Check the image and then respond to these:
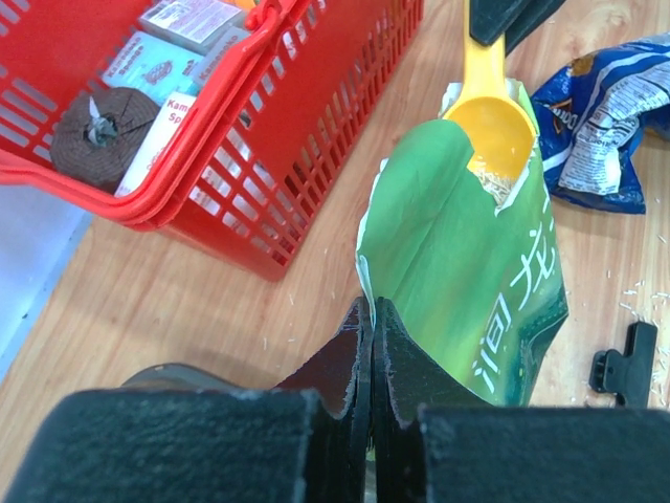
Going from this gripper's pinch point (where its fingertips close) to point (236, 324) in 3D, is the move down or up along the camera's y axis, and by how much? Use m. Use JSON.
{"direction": "down", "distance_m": 0.056}

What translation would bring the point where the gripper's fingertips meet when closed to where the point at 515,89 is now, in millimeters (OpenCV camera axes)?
(82, -104, 81)

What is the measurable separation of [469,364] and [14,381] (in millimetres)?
520

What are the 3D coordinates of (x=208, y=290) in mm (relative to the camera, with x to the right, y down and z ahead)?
(-133, 42, 498)

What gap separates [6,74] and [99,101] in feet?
0.25

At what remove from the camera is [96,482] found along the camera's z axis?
31 mm

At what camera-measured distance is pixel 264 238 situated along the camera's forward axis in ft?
1.32

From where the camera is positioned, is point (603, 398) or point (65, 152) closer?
point (603, 398)

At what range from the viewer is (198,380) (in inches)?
15.02

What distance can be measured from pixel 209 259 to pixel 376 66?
0.882 ft

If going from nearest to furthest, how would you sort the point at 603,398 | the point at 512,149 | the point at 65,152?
the point at 512,149, the point at 603,398, the point at 65,152

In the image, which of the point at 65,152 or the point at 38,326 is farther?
the point at 38,326

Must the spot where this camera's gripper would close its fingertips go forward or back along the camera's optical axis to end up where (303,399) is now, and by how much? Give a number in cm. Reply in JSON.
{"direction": "back", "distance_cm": 11.4}

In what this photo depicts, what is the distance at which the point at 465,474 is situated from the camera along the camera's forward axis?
29 mm

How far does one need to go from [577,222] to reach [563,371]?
5.70 inches

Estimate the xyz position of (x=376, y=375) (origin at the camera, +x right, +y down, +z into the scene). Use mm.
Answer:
(8, 25, 90)

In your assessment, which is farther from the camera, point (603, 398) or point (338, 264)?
point (338, 264)

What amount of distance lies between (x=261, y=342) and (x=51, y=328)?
0.829ft

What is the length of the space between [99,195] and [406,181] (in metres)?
0.18

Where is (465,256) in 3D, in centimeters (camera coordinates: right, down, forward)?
(5.6, 0.2, 19.2)

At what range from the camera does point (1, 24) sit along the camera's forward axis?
42.9 cm

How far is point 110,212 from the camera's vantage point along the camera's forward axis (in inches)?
9.87

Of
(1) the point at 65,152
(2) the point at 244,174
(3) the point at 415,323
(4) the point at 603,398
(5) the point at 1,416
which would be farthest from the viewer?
(5) the point at 1,416

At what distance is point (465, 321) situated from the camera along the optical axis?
0.20 meters

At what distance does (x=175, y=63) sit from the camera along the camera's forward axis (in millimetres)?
481

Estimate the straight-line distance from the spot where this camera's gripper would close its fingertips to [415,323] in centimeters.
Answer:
3.1

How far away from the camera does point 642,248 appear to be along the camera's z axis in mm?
395
